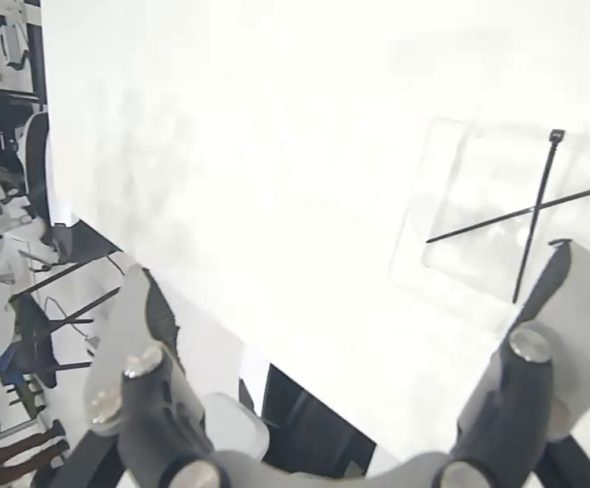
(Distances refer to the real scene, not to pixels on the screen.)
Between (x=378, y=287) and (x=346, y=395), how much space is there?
0.334 feet

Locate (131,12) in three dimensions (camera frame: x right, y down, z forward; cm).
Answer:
(-17.2, -25.3, 41.7)

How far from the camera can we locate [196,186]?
0.390 meters

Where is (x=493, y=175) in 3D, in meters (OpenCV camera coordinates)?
(0.112, -0.038, 0.185)

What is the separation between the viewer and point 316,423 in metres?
0.809

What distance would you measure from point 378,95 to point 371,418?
0.781ft

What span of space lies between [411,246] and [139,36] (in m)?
0.383

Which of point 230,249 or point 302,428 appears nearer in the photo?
point 230,249

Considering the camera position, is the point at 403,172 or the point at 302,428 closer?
the point at 403,172

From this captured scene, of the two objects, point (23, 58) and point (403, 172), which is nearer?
point (403, 172)

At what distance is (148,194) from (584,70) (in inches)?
17.30

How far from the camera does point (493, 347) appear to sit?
19.7 centimetres

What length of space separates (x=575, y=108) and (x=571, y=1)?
0.048 meters

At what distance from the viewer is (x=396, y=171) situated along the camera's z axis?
8.93 inches

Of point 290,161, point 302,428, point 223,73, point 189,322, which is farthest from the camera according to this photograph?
point 189,322

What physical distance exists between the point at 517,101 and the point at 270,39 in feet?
0.640

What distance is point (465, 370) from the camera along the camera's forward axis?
0.211 metres

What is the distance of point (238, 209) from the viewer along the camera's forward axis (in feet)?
1.138

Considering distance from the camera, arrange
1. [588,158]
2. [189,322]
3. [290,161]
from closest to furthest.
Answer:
[588,158]
[290,161]
[189,322]

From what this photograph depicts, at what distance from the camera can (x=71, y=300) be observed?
3.043 m

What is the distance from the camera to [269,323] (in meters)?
0.341

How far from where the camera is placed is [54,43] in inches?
22.85

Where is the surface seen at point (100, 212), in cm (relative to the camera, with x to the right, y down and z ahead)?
(-27.9, -4.8, 57.1)
